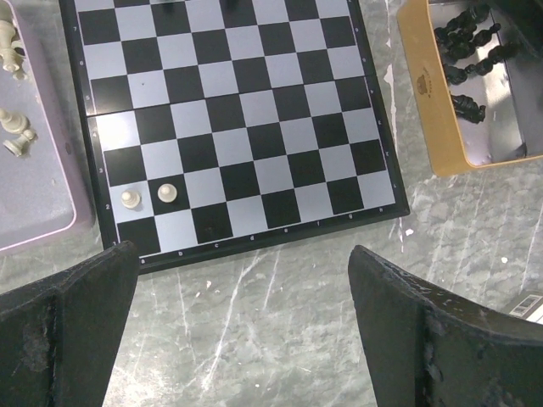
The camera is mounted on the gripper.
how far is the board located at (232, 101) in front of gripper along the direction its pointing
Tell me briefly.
Roughly 20.5cm ahead of the tips.
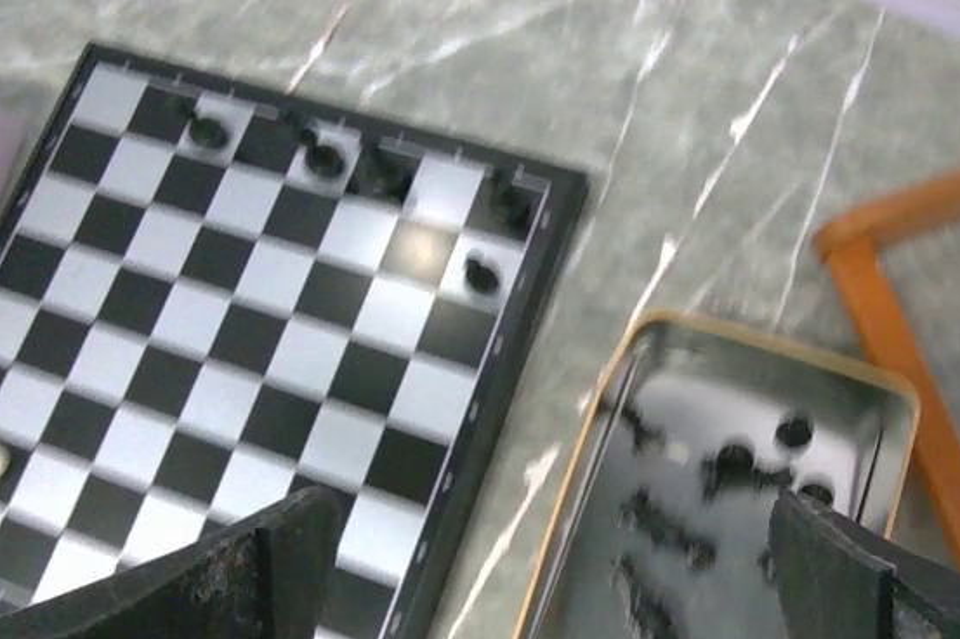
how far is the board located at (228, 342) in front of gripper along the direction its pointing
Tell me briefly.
Roughly 17.0cm ahead of the tips.
